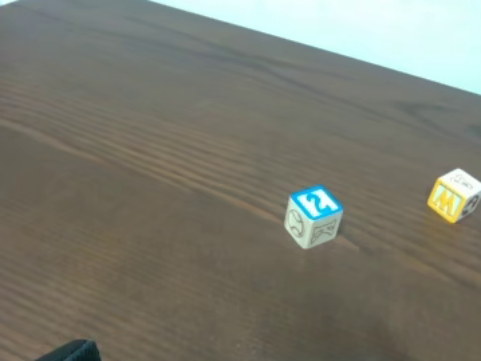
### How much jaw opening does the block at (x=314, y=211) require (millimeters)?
My estimate is 44mm.

